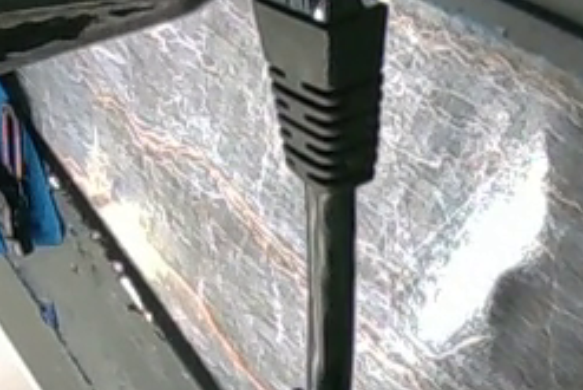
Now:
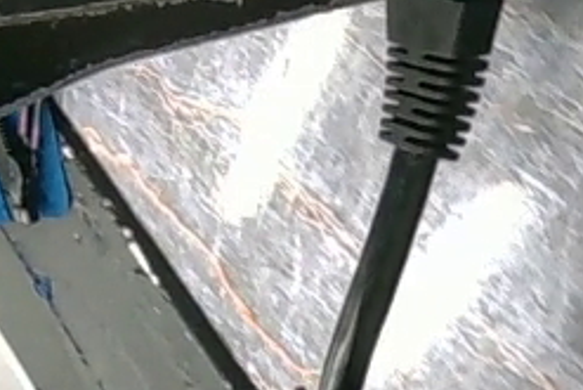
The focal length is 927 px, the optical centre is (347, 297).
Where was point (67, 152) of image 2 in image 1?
[53, 181]
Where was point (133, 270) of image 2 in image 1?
[127, 306]
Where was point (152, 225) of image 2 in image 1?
[139, 261]
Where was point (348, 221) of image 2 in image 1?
hidden
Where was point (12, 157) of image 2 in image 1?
out of view
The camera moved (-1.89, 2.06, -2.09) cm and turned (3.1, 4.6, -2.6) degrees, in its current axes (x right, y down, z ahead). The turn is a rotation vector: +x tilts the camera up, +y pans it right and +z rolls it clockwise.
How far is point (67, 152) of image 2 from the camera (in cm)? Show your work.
In image 1: (53, 181)
Lens distortion: small
Corrected for the turn = (53, 181) rotated by (-3.1, -4.6, 2.6) degrees = (-25, 214)
Disparity in x = -25 - 67 = -92 px
Pixels from centre = -25 - 347 = -372 px
Depth = (focal length · move right - pixels from centre · move ahead) / disparity = (927 · (-1.89) - (-372) · (-2.09)) / (-92) = (-1752.03 - 777.48) / (-92) = -2529.51 / (-92) = 27.5 cm
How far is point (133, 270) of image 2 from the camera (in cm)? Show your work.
In image 1: (127, 306)
Lens distortion: small
Corrected for the turn = (127, 306) rotated by (-3.1, -4.6, 2.6) degrees = (45, 345)
Disparity in x = 45 - 133 = -88 px
Pixels from centre = 45 - 347 = -302 px
Depth = (focal length · move right - pixels from centre · move ahead) / disparity = (927 · (-1.89) - (-302) · (-2.09)) / (-88) = (-1752.03 - 631.18) / (-88) = -2383.21 / (-88) = 27.1 cm
